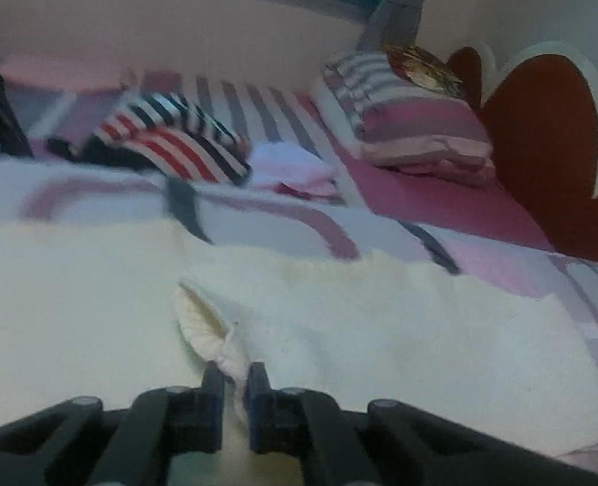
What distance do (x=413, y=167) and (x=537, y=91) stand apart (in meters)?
0.596

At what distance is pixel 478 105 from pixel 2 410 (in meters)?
1.805

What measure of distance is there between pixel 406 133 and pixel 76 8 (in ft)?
4.231

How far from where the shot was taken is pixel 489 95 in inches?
59.86

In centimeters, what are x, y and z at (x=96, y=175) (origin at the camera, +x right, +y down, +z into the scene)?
(-16.0, -5.6, 31.1)

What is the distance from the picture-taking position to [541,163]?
1.280 metres

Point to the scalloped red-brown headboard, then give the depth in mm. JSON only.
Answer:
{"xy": [547, 132], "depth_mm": 1250}

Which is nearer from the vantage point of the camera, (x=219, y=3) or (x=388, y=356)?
(x=388, y=356)

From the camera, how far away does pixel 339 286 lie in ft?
0.921

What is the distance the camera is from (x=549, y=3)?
1.254 m

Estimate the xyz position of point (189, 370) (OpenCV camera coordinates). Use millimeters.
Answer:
(-50, 59, 188)

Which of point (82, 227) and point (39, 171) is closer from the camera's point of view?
point (82, 227)

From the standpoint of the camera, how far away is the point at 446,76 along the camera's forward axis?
1.359 meters

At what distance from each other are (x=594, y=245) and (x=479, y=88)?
82.2 cm

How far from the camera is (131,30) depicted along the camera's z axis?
141.8 centimetres

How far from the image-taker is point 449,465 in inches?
2.58

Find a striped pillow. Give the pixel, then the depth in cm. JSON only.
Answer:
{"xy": [415, 121], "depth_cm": 123.7}

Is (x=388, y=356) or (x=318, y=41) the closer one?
(x=388, y=356)

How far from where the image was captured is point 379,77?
135.3 centimetres
